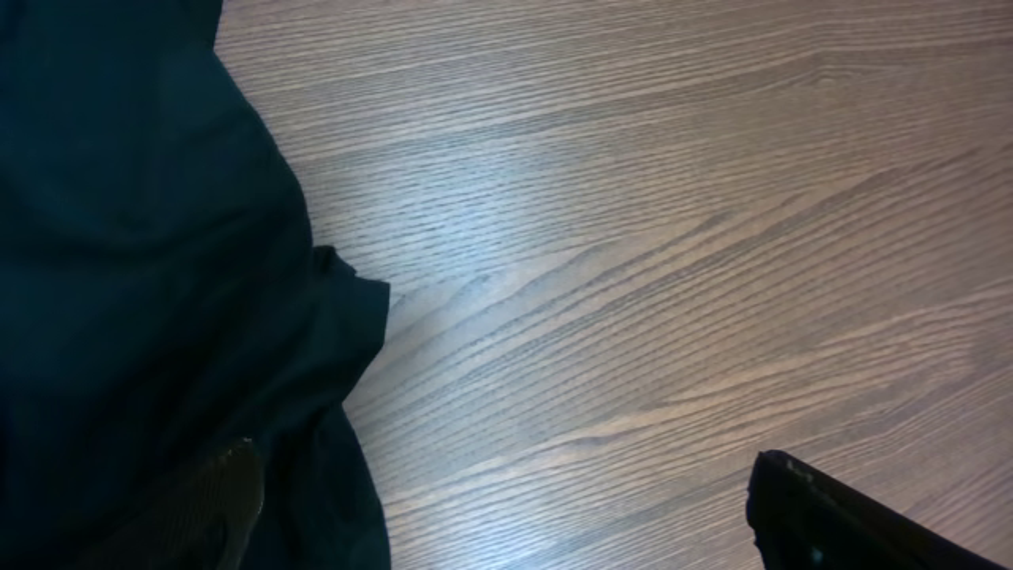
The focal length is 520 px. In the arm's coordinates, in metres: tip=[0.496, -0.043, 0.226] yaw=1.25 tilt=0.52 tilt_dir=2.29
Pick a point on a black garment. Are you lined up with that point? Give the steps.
Black garment: pixel (143, 238)
Where the gripper would land: (403, 335)
Error right in the image: about -0.137 m
Error up in the image: about 0.056 m
Image right, in the arm's axes = (cos(yaw), sin(yaw)) = (cos(1.25), sin(1.25)) = (0.315, 0.949)
Image up, in the arm's axes = (-sin(yaw), cos(yaw)) = (-0.949, 0.315)
Move = error right * image right + error up * image up = -0.137 * (0.315, 0.949) + 0.056 * (-0.949, 0.315) = (-0.096, -0.112) m
Goal = tip + move = (0.496, -0.043) + (-0.096, -0.112) = (0.400, -0.155) m
Distance to move = sqrt((-0.096)^2 + (-0.112)^2) = 0.148 m
Lined up (within 0.02 m)? 0.148 >= 0.02, so no
